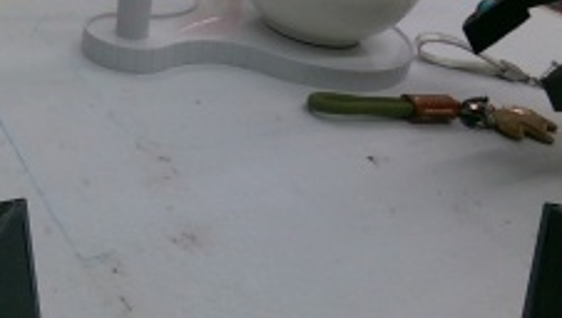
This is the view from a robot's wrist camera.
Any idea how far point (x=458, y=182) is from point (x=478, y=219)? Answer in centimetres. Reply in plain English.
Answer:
That's roughly 3.1 centimetres.
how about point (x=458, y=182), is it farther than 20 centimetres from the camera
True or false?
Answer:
true
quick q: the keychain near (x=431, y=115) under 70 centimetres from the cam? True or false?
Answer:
true
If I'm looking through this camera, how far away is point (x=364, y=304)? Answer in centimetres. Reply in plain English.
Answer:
It's 20.6 centimetres away.
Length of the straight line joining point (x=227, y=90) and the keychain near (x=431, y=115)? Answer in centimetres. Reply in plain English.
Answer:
Roughly 12.8 centimetres.
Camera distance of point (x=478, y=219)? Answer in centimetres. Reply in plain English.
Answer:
Point (x=478, y=219) sits about 27.5 centimetres away.
